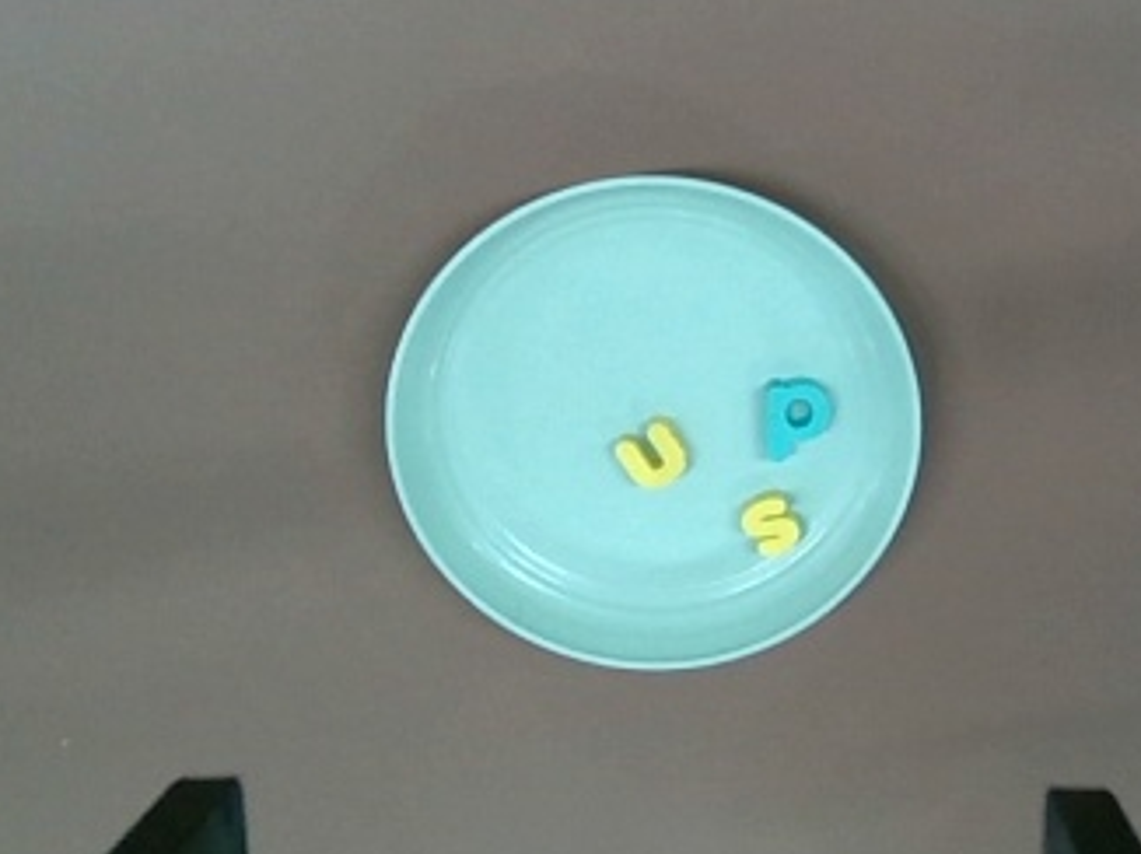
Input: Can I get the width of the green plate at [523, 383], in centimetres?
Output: It's about 19.8 cm across.
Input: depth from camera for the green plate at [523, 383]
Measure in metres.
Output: Roughly 0.515 m.
